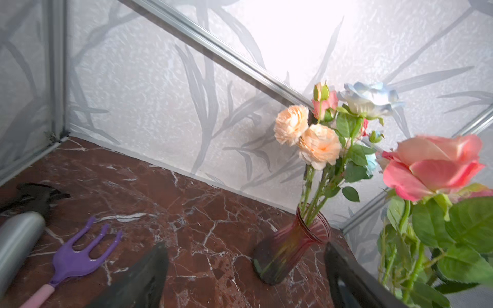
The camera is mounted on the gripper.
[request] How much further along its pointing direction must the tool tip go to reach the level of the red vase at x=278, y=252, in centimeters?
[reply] 21.6 cm
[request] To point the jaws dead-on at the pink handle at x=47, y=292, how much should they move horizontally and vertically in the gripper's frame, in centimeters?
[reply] left: 30.0 cm / down: 20.6 cm
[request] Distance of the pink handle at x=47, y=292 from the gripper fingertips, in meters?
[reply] 0.373 m
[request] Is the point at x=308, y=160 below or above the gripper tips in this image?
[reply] above
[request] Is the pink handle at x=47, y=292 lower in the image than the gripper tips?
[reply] yes
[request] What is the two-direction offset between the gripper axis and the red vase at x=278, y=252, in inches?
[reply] right: 3.2 in / down: 12.3 in
